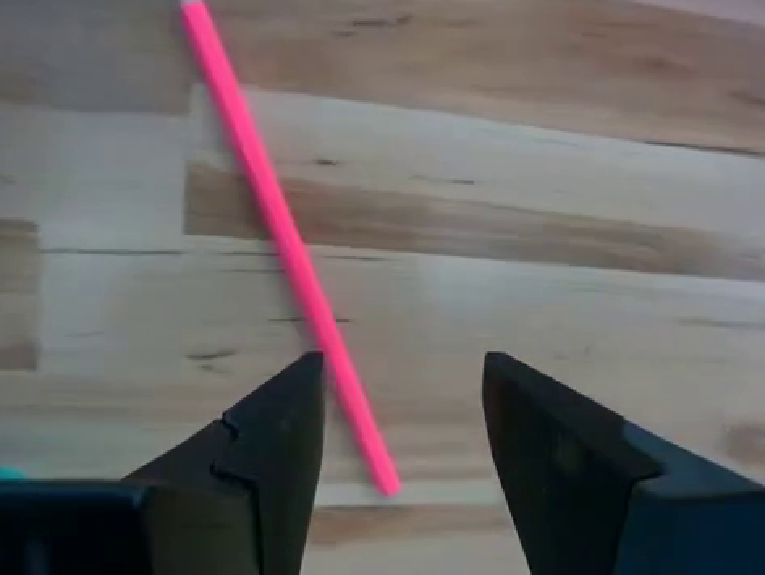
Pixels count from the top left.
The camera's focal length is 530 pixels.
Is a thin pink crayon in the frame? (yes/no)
Yes
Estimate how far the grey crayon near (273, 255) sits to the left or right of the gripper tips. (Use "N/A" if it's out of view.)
N/A
